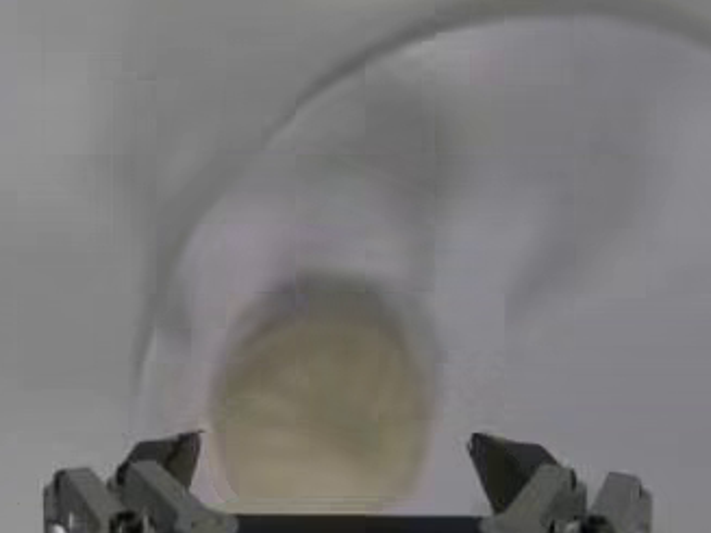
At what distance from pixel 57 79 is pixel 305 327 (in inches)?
5.36

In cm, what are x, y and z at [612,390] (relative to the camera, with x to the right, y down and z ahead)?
(10.6, 5.1, 30.2)

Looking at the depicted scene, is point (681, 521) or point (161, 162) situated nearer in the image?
point (161, 162)

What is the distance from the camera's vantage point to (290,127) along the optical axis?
26.2 centimetres

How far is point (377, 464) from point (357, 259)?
0.083 m

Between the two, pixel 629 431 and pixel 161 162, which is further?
pixel 629 431

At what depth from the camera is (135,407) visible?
27.4 cm

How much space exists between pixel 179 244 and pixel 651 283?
0.192 meters

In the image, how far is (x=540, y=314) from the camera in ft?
0.969

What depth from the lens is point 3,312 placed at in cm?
27.0

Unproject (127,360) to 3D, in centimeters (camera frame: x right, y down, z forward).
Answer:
(-9.1, 3.7, 27.7)

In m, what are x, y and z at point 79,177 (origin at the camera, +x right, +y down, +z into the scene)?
(-0.109, -0.035, 0.272)

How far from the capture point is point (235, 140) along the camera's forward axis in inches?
10.96

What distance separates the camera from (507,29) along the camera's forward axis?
28.0 cm

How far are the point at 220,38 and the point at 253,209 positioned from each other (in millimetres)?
70

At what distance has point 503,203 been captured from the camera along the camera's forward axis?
0.289 m

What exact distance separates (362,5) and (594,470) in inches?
8.36

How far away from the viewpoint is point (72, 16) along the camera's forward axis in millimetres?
269

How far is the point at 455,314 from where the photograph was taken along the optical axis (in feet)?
0.953

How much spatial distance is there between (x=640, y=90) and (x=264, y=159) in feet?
0.490
